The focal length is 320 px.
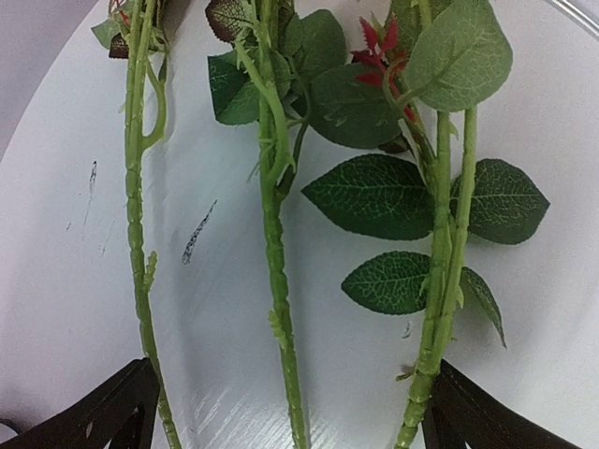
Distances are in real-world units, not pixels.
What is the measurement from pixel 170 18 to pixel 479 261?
0.172m

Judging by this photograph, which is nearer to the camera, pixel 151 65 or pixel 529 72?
pixel 529 72

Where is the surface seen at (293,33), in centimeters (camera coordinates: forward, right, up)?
(9.6, 0.1, 6.3)

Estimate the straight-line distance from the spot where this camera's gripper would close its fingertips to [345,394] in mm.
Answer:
22

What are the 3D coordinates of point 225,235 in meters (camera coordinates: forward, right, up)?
(0.112, -0.024, -0.006)

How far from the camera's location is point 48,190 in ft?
0.428

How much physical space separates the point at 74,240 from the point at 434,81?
0.501ft

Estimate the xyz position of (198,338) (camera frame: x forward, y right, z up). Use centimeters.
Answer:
(11.0, -3.4, -4.4)

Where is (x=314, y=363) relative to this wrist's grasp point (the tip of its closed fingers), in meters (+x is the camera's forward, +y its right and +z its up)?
(0.009, 0.007, 0.002)

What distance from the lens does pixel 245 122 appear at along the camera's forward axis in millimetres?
98

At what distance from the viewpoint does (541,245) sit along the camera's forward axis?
93 millimetres

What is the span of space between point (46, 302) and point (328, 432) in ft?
0.474

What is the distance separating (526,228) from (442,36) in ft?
0.230

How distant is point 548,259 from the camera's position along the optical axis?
0.303 feet

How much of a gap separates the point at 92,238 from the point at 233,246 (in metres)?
0.068

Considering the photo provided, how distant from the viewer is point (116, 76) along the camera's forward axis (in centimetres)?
13.0

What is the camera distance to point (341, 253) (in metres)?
0.105

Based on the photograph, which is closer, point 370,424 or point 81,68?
point 370,424

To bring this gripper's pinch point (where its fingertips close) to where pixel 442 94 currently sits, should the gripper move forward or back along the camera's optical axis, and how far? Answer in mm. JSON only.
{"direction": "back", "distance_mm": 28}

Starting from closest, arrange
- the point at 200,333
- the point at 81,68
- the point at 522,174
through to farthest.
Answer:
1. the point at 522,174
2. the point at 200,333
3. the point at 81,68

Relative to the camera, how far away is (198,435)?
0.106 meters

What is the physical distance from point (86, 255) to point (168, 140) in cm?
6.4

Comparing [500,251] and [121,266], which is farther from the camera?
[121,266]

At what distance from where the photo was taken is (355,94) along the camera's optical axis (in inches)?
3.50

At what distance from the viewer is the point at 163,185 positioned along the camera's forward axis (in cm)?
11.8

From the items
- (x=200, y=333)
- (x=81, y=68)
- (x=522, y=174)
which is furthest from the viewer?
(x=81, y=68)

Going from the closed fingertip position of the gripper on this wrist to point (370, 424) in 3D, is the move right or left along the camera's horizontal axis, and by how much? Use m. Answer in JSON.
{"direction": "right", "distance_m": 0.028}
